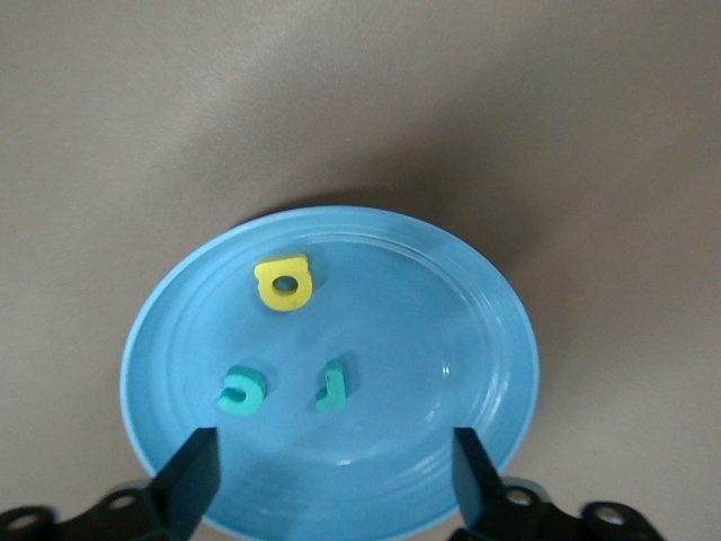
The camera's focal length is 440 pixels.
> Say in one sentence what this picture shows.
A gripper's two black fingers reach toward a round blue plate holding a few small coloured pieces shaped like letters or numbers.
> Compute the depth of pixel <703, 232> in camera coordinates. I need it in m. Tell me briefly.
That's 0.219 meters.
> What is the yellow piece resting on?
The blue plate.
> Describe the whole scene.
A blue plate sits on a plain greyish-brown surface, with one yellow and two teal character-shaped pieces on it. Two black gripper fingers come in from the bottom corners, and a soft shadow falls behind the plate.
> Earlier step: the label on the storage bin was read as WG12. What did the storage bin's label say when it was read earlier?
The storage bin's label said WG12.
